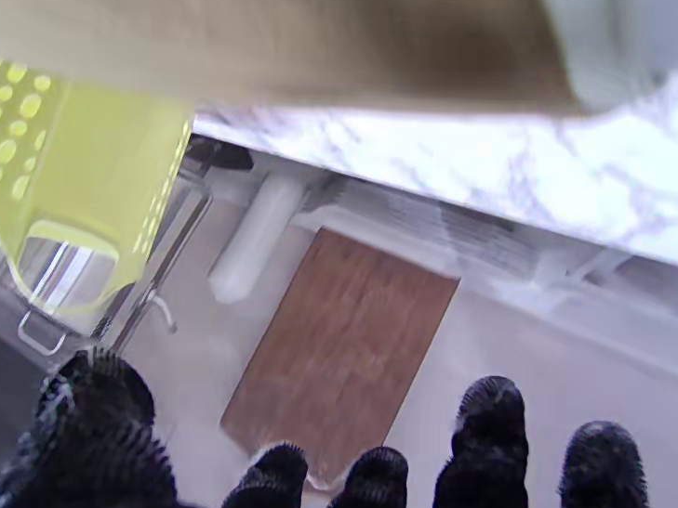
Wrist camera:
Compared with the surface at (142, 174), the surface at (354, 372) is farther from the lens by 0.094 metres.
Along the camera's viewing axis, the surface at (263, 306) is 0.550 metres out.
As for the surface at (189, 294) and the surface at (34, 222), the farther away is the surface at (189, 294).
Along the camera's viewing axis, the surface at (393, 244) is 0.527 metres out.
